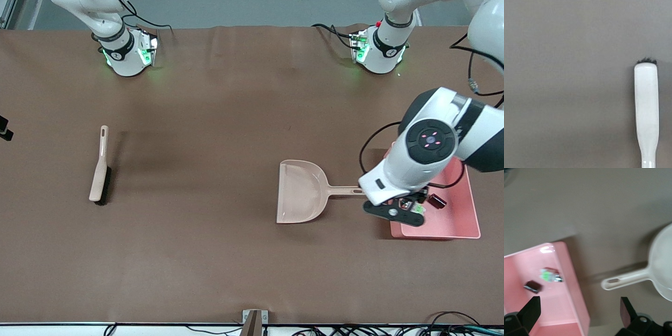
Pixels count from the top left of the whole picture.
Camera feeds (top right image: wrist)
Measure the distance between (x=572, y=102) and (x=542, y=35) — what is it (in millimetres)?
132

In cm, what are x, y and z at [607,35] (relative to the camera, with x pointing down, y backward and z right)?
(-8.7, -59.9, 3.5)

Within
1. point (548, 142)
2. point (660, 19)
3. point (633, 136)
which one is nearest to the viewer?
point (660, 19)

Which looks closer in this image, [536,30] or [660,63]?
[660,63]

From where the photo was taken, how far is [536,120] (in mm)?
650

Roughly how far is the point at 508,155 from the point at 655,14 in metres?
0.375

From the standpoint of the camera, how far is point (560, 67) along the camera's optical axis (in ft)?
2.054

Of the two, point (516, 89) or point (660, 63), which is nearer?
point (660, 63)

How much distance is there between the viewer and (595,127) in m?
0.625

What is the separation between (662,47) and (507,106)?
11.96 inches

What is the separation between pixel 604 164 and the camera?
0.630m

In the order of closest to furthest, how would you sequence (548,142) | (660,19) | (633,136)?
(660,19) < (633,136) < (548,142)

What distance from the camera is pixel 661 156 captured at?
1.980 feet

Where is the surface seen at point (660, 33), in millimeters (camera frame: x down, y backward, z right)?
(-89, -576, 126)

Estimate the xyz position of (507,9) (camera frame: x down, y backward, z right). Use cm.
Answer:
(-13.3, -63.6, -13.9)

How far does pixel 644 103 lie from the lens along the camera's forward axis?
550 millimetres

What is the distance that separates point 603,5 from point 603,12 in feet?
0.040

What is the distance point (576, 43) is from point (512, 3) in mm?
135

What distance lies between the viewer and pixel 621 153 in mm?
620

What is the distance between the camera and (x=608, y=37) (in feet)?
1.965

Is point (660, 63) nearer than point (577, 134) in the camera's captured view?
Yes

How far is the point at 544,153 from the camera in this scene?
2.147ft

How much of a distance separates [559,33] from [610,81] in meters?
0.124
